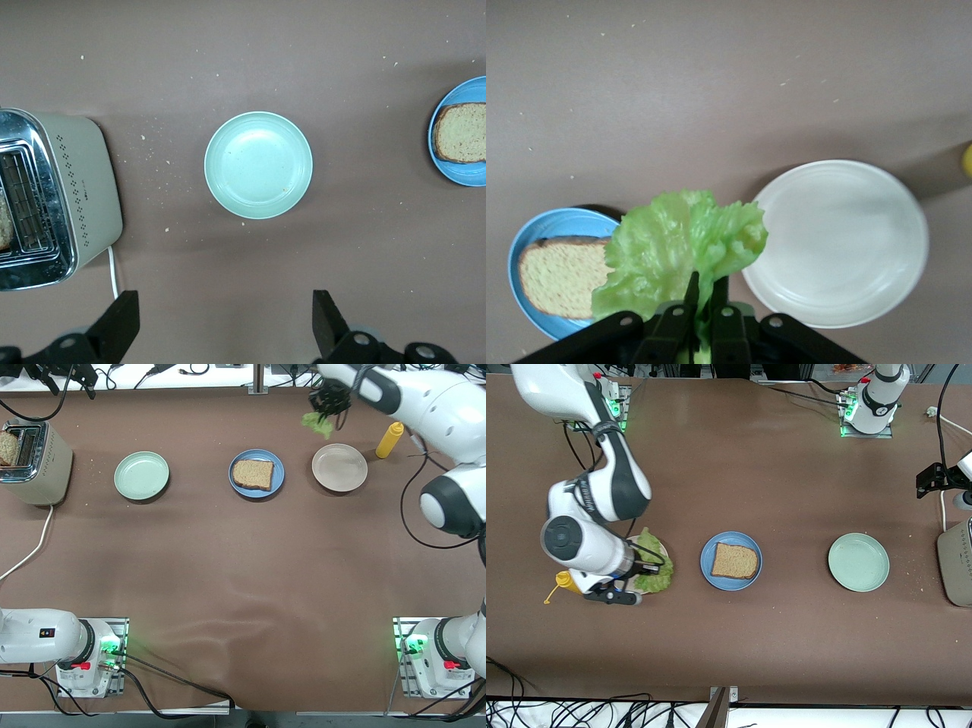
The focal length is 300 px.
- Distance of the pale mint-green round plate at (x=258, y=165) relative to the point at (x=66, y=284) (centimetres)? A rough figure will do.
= 47
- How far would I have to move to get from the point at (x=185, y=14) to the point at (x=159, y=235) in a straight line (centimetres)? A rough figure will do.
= 42
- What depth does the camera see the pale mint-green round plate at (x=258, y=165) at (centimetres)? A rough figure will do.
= 56
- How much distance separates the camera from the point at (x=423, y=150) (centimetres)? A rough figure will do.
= 56
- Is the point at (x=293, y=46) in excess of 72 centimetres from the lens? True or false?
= False
